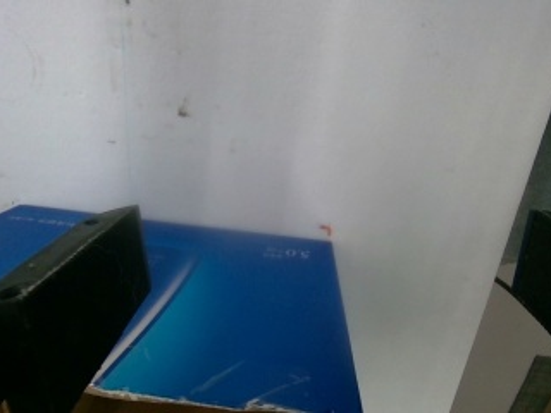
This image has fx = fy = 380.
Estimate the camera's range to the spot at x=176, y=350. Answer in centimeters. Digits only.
16.9

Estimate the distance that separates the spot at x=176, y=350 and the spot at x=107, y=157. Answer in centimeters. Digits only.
17.0

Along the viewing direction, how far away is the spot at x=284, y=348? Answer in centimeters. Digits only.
17.4

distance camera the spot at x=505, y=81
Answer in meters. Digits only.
0.246

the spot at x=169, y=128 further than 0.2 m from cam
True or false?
True

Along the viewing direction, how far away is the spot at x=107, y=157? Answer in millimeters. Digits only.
281

